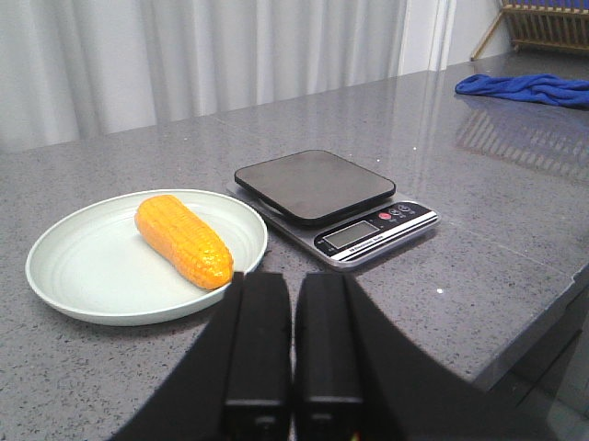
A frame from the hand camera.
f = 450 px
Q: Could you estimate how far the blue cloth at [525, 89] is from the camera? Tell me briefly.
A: About 36.9 inches.
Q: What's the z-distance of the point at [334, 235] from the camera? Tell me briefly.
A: Roughly 16.4 inches from the viewpoint.
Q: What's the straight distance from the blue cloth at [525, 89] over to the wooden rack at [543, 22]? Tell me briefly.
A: Somewhere around 21.0 inches.
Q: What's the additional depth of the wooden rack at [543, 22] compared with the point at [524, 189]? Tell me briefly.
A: Something like 30.2 inches.
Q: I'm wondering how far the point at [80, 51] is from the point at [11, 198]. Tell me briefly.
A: Somewhere around 10.3 inches.
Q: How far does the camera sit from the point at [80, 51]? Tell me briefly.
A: Around 26.6 inches.
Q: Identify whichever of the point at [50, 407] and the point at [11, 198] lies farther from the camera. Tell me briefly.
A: Looks like the point at [11, 198].
